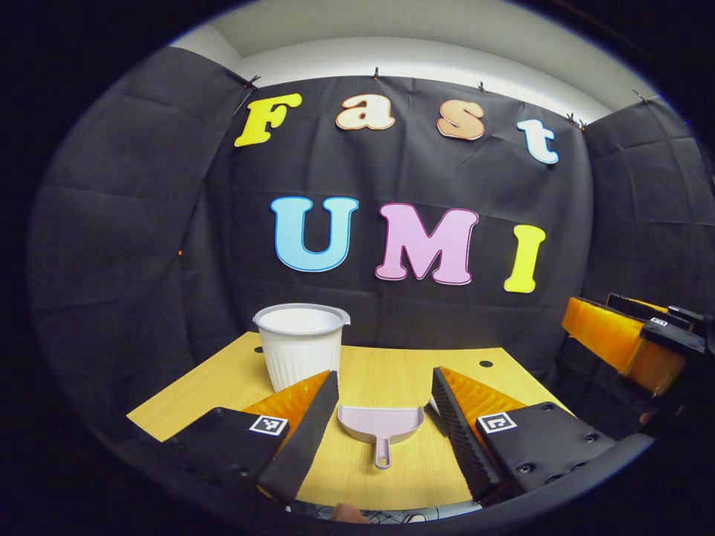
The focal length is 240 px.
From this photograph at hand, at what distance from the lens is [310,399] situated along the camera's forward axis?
95mm

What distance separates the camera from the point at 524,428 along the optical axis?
0.05 m

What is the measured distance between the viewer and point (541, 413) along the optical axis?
0.164 ft

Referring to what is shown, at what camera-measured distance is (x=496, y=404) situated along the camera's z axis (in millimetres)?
72

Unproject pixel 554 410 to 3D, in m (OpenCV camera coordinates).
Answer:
(0.070, 0.060, 0.048)

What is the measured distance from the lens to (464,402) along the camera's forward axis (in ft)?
0.26

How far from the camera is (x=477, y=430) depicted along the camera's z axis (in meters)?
0.06

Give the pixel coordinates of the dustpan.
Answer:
[381,423]

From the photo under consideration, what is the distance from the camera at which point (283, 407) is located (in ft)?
0.28

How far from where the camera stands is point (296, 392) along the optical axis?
0.335 feet

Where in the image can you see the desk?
(217, 387)

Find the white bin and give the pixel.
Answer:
(299, 344)
